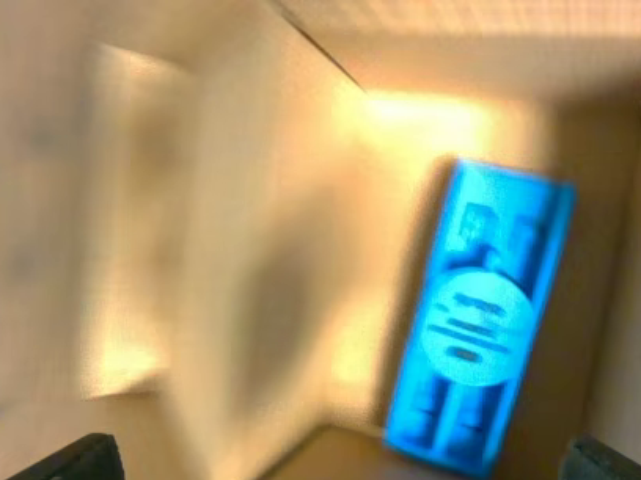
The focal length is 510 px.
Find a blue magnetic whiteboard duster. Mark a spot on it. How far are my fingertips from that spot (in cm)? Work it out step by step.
Where the fingertips would meet: at (329, 463), depth ~ 9.5 cm
Blue magnetic whiteboard duster: at (508, 206), depth ~ 23.6 cm
Forward = object depth - fingertip depth = 23.6 - 9.5 = 14.1 cm
Right of the fingertips ~ 8.1 cm
Down from the fingertips ~ -6.9 cm
Straight-line distance = sqrt(forward**2 + right**2 + down**2) = sqrt(14.1**2 + 8.1**2 + (-6.9)**2) = 17.7 cm
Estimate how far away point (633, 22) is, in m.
0.142
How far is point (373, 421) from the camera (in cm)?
27.8
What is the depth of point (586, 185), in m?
0.238
